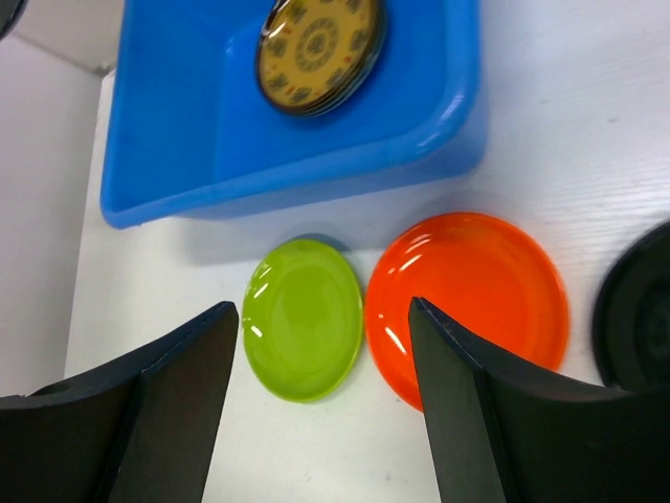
Along the approach direction, how far is the plastic bin near x=196, y=140 past the fingertips?
(A) 34.3 cm
(B) 54.7 cm
A
How far are you from the green plate near x=304, y=304? Measure from the fingertips.
(A) 25.3 cm
(B) 17.4 cm
(C) 11.9 cm
(D) 8.2 cm
A
Would the hand remain short of the orange plate near x=471, y=262 following a 15 cm forward move along its axis?
(A) Yes
(B) No
B
